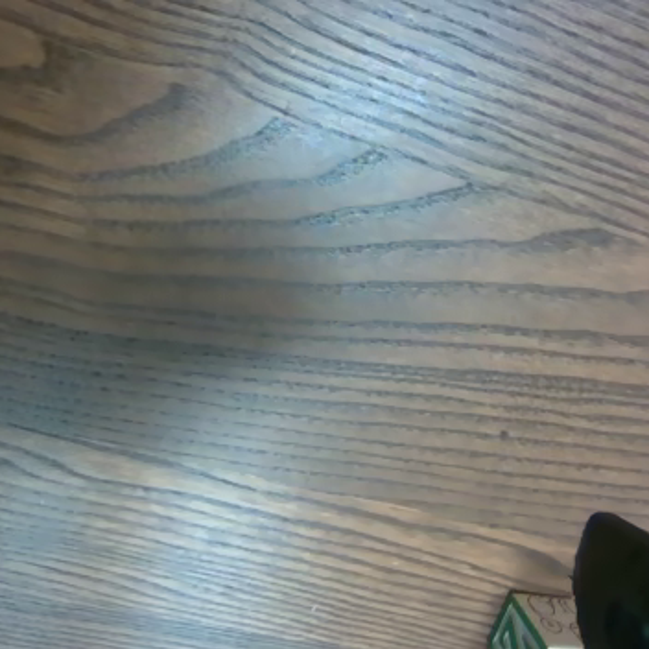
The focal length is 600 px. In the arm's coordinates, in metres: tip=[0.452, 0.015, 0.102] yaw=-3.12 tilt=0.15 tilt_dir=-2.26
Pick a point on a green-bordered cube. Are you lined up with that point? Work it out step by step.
Green-bordered cube: pixel (535, 629)
Spot straight below the gripper: (217, 325)
Gap right in the image ≈ 0.124 m
Gap up in the image ≈ -0.127 m
Image right, in the arm's axes = (cos(yaw), sin(yaw)) = (cos(-3.12), sin(-3.12)) = (-1.000, -0.022)
Image up, in the arm's axes = (-sin(yaw), cos(yaw)) = (0.022, -1.000)
Move = gap right * image right + gap up * image up = 0.124 * (-1.000, -0.022) + (-0.127) * (0.022, -1.000) = (-0.127, 0.124) m
New position = tip + move = (0.452, 0.015) + (-0.127, 0.124) = (0.325, 0.139) m
Length of the move = sqrt((-0.127)^2 + 0.124^2) = 0.177 m
Lined up (within 0.02 m)? 0.177 >= 0.02, so no
